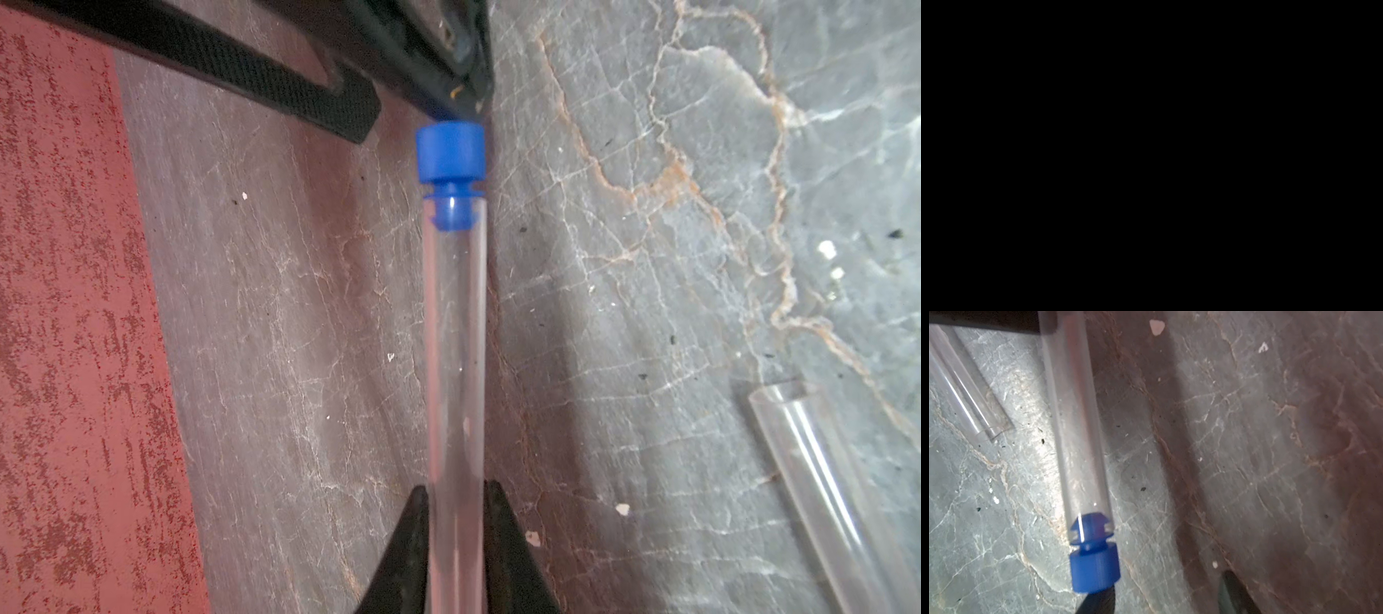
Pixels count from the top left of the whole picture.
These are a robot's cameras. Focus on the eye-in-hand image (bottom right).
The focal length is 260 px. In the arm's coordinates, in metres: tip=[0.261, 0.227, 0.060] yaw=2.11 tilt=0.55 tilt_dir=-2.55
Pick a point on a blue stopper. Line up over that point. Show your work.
Blue stopper: pixel (1094, 568)
Spot straight below the gripper: (1167, 550)
Error right in the picture ≈ -0.021 m
Error up in the picture ≈ 0.013 m (as if seen from straight overhead; perspective puts the point's pixel below the landing spot)
Picture right, in the arm's axes = (cos(yaw), sin(yaw)) = (cos(2.11), sin(2.11)) = (-0.513, 0.858)
Picture up, in the arm's axes = (-sin(yaw), cos(yaw)) = (-0.858, -0.513)
Move = error right × picture right + error up × picture up = -0.021 × (-0.513, 0.858) + 0.013 × (-0.858, -0.513) = (0.000, -0.025) m
New position = tip + move = (0.261, 0.227) + (0.000, -0.025) = (0.261, 0.202) m
Length of the move = √(0.000² + (-0.025)²) = 0.025 m
Lined up before the move (within 0.02 m)? 0.025 ≥ 0.02, so no
